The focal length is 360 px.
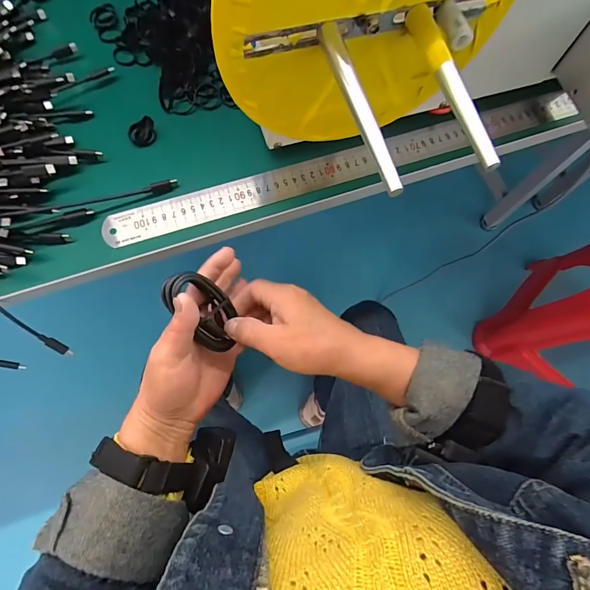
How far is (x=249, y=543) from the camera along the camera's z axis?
180 mm

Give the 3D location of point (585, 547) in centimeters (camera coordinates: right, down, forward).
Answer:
(10.6, 9.2, 13.2)

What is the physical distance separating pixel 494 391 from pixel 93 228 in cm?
38.6

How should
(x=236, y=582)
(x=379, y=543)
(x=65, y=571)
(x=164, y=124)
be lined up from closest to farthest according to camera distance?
(x=236, y=582) → (x=379, y=543) → (x=65, y=571) → (x=164, y=124)

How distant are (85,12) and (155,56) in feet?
0.42

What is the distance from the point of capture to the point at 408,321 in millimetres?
1468

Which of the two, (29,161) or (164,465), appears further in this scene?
(29,161)

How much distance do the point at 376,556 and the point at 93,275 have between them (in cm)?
32.6

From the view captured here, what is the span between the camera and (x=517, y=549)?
13.7 cm

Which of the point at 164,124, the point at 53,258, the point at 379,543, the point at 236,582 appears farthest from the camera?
the point at 164,124

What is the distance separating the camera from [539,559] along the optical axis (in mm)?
134

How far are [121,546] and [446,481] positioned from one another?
220mm

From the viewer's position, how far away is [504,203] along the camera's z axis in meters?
1.13

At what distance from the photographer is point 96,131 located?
1.306 feet

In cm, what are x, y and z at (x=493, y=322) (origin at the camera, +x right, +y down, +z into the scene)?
(56.7, 7.9, 102.9)

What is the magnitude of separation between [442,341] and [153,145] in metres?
1.25

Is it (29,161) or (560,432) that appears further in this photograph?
(29,161)

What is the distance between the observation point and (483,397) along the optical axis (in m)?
0.27

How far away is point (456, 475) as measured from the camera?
0.24 m

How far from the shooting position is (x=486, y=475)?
224mm

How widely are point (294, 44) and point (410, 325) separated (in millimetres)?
1355

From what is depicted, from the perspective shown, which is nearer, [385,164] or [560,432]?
[385,164]

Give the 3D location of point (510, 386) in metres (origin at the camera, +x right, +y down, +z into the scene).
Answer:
(0.161, 0.068, 0.270)
